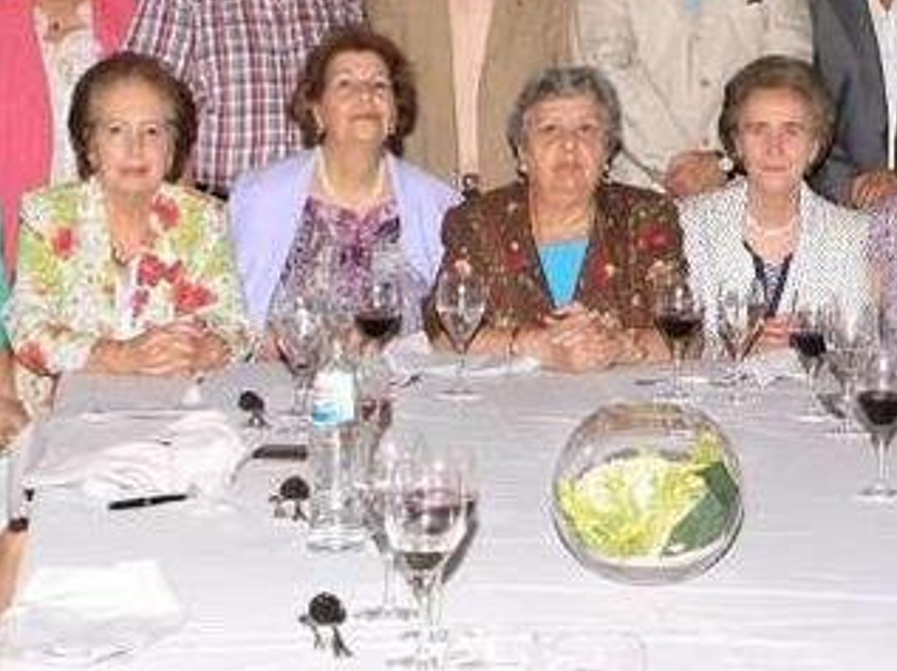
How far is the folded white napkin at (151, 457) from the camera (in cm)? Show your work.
Endpoints: (29, 468), (251, 451)
Physical size ≈ 26.3 cm
Size in pixels = √((251 − 29)² + (468 − 451)²) = 223 px
Focal length ≈ 2430 px
Distance = focal length × physical size ÷ size in pixels = 2430 × 26.3 ÷ 223 = 286.6 cm
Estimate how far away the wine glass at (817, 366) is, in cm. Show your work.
Endpoints: (809, 298), (825, 417)
Physical size ≈ 16.9 cm
Size in pixels = √((825 − 809)² + (417 − 298)²) = 120 px
Distance = focal length × physical size ÷ size in pixels = 2430 × 16.9 ÷ 120 = 342.2 cm
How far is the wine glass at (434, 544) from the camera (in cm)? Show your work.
Endpoints: (432, 449), (417, 662)
Physical size ≈ 19.5 cm
Size in pixels = √((432 − 417)² + (662 − 449)²) = 214 px
Distance = focal length × physical size ÷ size in pixels = 2430 × 19.5 ÷ 214 = 221.4 cm
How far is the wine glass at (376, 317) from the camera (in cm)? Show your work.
Endpoints: (379, 272), (379, 353)
Physical size ≈ 11.4 cm
Size in pixels = 353 − 272 = 81 px
Distance = focal length × physical size ÷ size in pixels = 2430 × 11.4 ÷ 81 = 342.0 cm
